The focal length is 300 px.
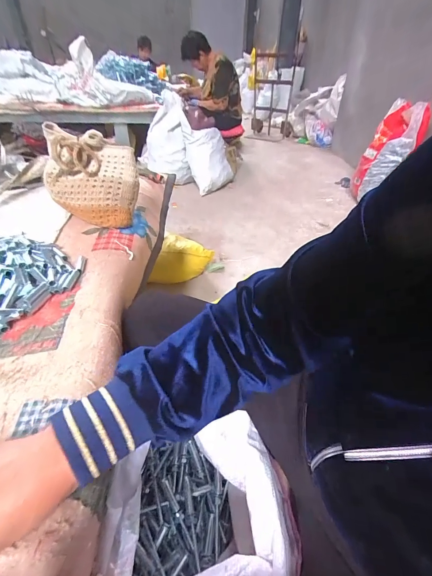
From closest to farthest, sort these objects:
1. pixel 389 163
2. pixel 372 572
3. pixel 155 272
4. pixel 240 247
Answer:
pixel 372 572 < pixel 155 272 < pixel 240 247 < pixel 389 163

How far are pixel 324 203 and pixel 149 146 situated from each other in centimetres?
126.7

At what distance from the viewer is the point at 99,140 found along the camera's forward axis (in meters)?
0.60

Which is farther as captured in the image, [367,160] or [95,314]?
[367,160]

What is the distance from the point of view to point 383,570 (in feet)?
0.75

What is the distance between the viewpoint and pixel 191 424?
10.78 inches

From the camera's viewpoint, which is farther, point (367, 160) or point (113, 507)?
point (367, 160)

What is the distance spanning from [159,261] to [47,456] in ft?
3.53

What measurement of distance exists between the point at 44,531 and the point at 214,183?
7.510 ft

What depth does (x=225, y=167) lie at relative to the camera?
7.267 ft

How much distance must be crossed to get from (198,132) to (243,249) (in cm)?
102.5

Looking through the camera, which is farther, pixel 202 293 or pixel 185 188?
pixel 185 188

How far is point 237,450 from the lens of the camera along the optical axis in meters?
0.43

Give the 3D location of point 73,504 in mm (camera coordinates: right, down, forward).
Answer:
(-124, 187, 260)

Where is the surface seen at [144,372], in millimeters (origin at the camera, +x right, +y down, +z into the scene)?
(-63, 74, 261)

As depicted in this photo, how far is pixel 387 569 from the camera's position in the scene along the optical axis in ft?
0.73

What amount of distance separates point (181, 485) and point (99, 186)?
555mm

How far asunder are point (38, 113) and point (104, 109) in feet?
1.41

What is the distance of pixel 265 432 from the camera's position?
16.16 inches

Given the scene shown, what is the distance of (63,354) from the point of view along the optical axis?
0.37m

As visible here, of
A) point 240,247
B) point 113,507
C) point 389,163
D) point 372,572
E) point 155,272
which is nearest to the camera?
point 372,572

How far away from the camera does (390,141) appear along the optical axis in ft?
6.41

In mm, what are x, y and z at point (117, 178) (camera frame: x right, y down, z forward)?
(-197, -222, 605)
